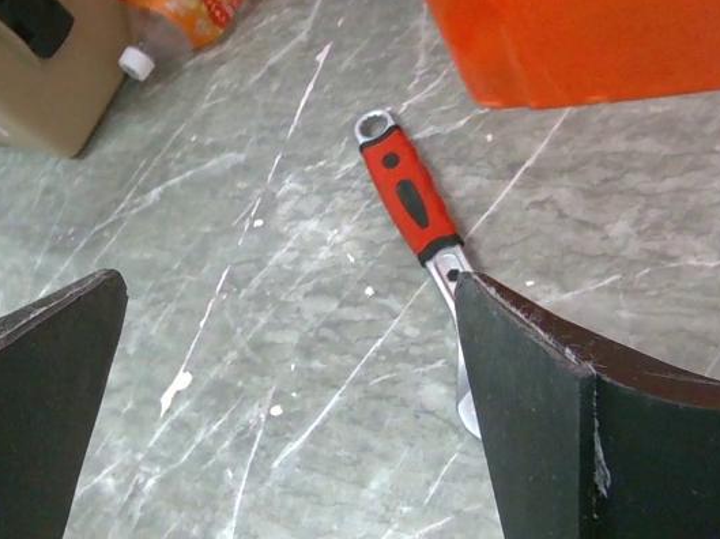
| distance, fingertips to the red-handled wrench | 24.7 centimetres. |
